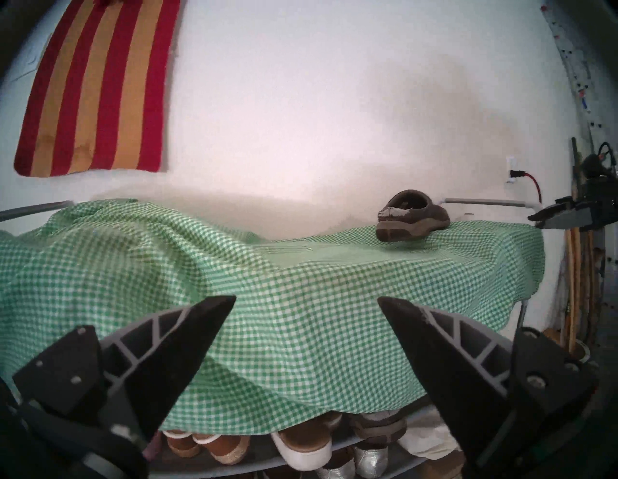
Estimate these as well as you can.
Prompt: How far apart, point to point, are the spot at pixel (327, 172) and the grey sole located at (378, 428), in cm? Format: JSON
Response: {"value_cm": 49.7}

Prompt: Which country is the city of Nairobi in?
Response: Nairobi is in Kenya.

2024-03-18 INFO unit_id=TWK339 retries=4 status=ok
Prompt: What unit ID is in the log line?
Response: The unit ID is TWK339.

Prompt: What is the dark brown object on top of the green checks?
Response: A shoe

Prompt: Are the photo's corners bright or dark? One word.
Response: Dark

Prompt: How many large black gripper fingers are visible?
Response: Two

